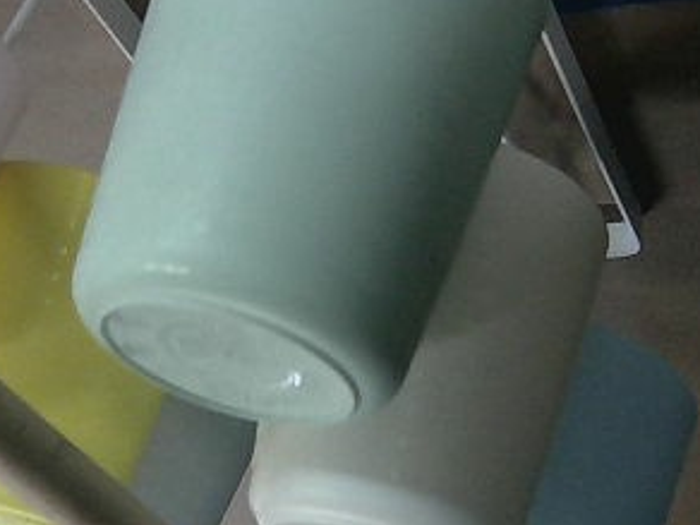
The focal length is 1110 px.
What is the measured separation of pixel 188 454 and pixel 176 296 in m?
0.168

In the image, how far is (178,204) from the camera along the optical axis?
6.52 inches

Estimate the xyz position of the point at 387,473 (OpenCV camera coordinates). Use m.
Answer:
(0.007, 0.040, 0.217)

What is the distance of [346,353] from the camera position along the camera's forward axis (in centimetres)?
16.8

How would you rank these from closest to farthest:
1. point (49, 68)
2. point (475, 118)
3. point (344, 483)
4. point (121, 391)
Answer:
point (475, 118) → point (344, 483) → point (121, 391) → point (49, 68)

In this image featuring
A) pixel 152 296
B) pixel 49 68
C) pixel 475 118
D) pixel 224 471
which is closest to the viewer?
pixel 152 296

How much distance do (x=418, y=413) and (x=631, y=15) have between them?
149 millimetres

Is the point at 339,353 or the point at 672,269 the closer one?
the point at 339,353

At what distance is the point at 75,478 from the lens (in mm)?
212

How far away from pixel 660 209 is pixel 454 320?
0.561 feet

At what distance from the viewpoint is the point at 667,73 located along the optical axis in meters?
0.325

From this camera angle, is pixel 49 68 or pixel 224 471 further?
pixel 49 68

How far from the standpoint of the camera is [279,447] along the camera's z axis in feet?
0.750

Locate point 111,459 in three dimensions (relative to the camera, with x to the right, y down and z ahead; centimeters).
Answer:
(-5.9, 4.8, 27.7)

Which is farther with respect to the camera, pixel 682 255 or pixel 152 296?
pixel 682 255

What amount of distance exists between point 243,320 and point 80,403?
11.9cm

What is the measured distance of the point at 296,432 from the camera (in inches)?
8.87

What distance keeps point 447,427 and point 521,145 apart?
0.163 m

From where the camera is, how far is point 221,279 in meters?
0.162

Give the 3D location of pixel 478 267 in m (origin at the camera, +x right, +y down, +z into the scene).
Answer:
(0.026, 0.001, 0.231)

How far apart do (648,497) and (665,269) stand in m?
0.136

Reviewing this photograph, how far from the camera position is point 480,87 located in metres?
0.188

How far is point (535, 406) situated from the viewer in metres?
0.234
